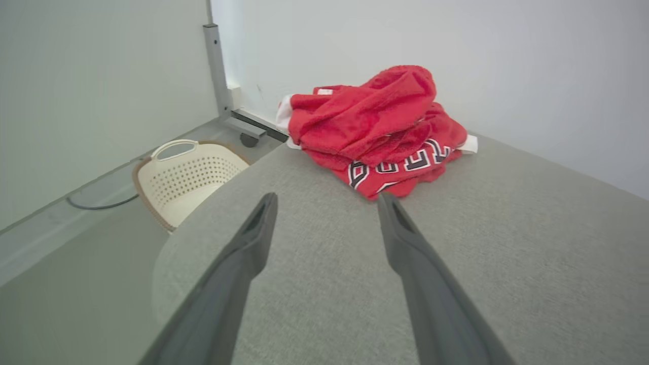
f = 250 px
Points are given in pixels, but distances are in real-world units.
A straight line from the spot at pixel 445,37 to the spot at pixel 422,84 would be 37 cm long.
A straight line from the spot at pixel 440,31 to the spot at pixel 381,159 would be 46 cm long.
A straight line from the spot at pixel 565,145 to the spot at pixel 304,339 would be 68 cm long.
Of the spot at pixel 445,37 and the spot at pixel 381,159, the one in front from the camera's view is the spot at pixel 381,159.
Ranking the spot at pixel 422,84 and the spot at pixel 304,339 by depth, the farther comes out as the spot at pixel 422,84.
The distance between the lens and the spot at pixel 440,31 is 54 cm.
